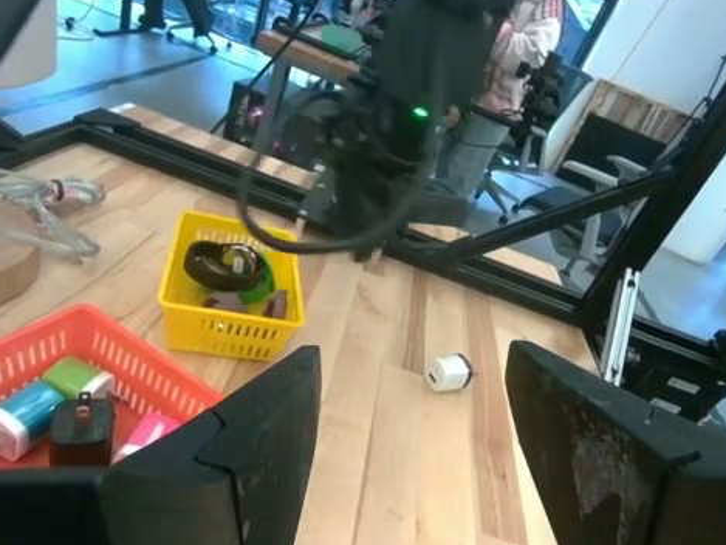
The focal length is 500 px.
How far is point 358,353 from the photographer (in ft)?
1.61

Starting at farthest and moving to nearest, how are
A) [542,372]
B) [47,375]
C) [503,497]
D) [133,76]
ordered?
[133,76] → [503,497] → [47,375] → [542,372]

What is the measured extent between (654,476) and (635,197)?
61.2 centimetres

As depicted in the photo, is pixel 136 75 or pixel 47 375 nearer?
pixel 47 375

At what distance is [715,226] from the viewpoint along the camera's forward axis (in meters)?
3.73

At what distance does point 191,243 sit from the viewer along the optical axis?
48.0cm

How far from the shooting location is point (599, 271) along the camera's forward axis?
655 mm

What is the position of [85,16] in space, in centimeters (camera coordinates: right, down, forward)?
(-207.7, -192.4, 378.6)

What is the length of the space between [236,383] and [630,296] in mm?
500

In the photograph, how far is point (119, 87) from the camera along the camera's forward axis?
304.1 centimetres

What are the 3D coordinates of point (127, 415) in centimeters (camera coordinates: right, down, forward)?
(-16.1, 9.8, 34.4)

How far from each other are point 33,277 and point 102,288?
0.174ft

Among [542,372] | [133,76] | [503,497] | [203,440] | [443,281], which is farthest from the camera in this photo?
[133,76]

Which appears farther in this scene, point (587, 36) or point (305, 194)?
point (587, 36)

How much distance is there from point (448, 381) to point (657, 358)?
402 mm

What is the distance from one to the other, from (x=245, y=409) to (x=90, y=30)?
4.55m

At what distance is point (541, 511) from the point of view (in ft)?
1.31

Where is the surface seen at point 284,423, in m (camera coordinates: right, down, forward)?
(-0.012, 0.022, 0.074)

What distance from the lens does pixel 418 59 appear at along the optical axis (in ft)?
0.93

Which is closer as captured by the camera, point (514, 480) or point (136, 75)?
point (514, 480)

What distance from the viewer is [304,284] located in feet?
1.84

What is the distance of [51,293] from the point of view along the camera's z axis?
42.5 centimetres

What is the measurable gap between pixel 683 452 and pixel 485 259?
0.69 meters
